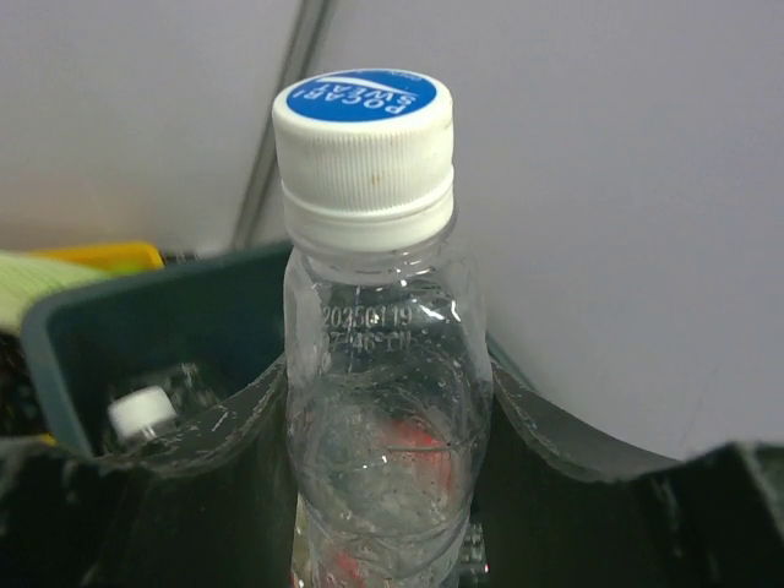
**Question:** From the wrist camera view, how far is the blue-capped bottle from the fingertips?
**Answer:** 5.4 cm

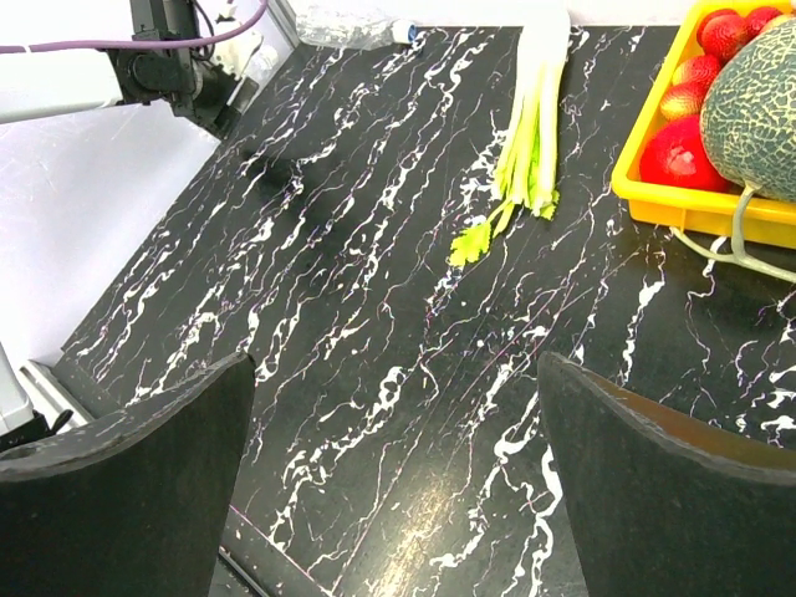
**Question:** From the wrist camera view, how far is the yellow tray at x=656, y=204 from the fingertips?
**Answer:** 36.7 cm

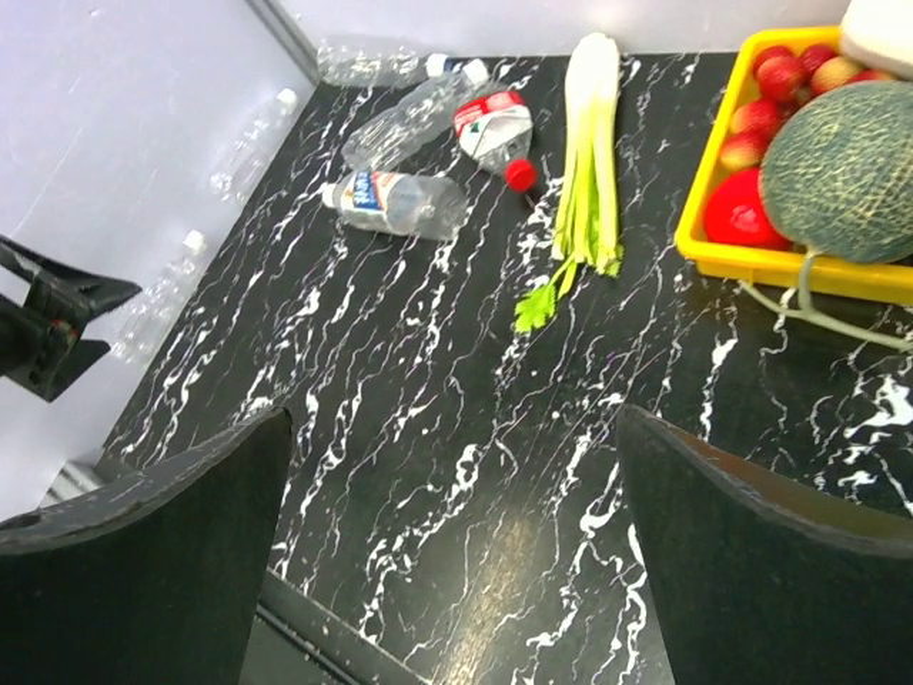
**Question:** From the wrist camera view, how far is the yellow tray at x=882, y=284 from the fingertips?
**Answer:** 41.6 cm

